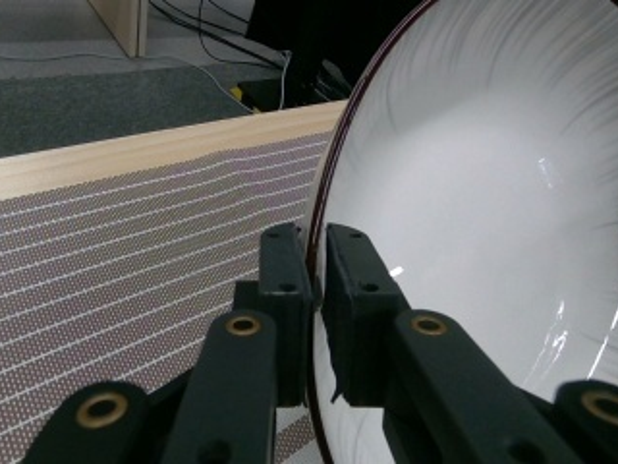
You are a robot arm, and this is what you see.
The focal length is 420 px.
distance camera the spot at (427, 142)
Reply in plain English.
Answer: Its depth is about 16.4 centimeters.
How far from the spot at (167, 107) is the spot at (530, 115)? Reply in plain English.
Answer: It's about 136.4 centimeters.
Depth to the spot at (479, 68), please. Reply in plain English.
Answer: 15.9 centimeters from the camera.
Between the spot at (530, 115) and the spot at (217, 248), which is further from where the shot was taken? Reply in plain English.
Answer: Farther: the spot at (217, 248)
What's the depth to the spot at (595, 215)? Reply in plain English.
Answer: Looks like 18.8 centimeters.
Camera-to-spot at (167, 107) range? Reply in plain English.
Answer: It's 136.2 centimeters away.
